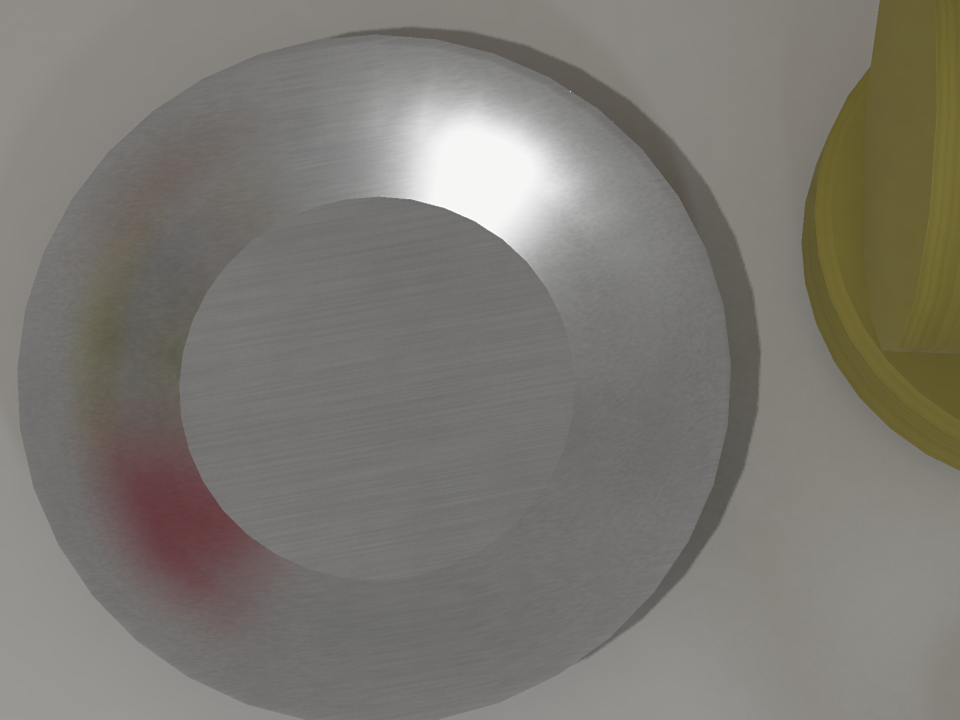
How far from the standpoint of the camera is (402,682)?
649mm

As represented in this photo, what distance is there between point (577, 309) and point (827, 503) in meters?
0.091

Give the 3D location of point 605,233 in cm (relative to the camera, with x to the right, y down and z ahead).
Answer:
(3.6, -3.7, 68.8)

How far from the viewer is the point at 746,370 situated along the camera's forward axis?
0.691 meters

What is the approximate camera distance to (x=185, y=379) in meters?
0.686

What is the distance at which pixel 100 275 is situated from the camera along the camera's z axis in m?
0.680

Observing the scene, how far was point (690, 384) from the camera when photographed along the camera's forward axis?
670 millimetres

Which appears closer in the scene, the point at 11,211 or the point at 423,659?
the point at 423,659

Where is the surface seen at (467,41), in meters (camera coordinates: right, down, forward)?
(-0.004, -0.096, 0.717)

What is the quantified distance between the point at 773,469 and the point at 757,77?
120 mm

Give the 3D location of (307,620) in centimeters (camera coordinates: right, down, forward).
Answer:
(-4.8, 7.2, 66.2)

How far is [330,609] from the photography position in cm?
66.5

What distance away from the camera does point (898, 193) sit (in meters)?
0.607

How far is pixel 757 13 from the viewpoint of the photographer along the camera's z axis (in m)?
0.720

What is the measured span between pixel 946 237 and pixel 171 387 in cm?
23.5

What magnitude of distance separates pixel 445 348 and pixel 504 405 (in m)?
0.024

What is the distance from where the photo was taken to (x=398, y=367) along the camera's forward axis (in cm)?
68.7

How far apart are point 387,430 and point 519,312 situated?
0.052m

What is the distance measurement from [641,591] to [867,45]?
0.612 ft
